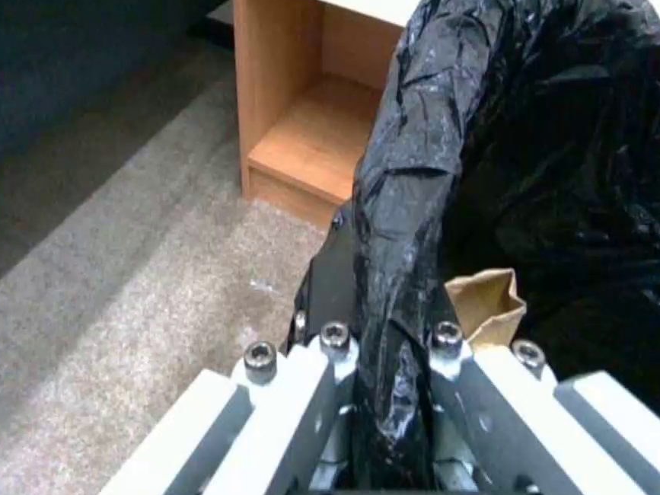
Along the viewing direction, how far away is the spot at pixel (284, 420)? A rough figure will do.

roughly 7 centimetres

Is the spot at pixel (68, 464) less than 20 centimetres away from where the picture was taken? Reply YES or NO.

NO

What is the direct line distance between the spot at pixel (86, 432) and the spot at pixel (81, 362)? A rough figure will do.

roughly 8 centimetres

